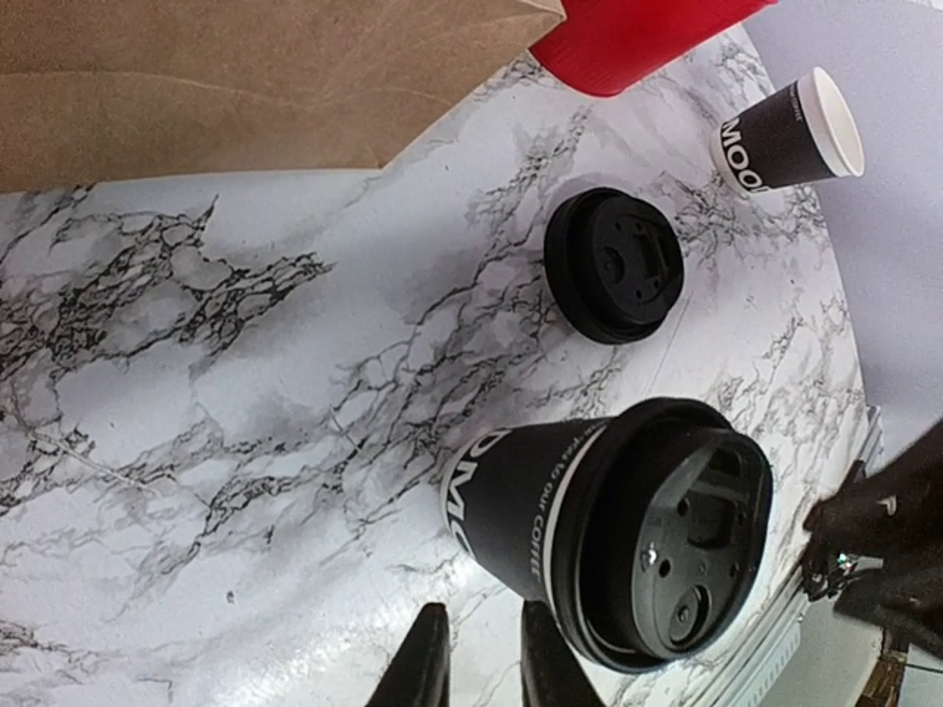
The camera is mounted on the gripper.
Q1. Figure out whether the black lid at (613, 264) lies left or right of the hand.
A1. I'm going with right.

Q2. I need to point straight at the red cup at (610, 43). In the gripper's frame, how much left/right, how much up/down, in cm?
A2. Go 7.3 cm to the right and 15.4 cm up.

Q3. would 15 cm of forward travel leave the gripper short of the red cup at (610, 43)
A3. Yes

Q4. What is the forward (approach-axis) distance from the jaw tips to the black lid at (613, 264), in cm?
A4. About 19.1 cm.

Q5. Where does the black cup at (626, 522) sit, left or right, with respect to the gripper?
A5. My answer: right.

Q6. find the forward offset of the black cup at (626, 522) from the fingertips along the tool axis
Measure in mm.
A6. I'd say 28 mm.

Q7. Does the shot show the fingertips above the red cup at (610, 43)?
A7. No.

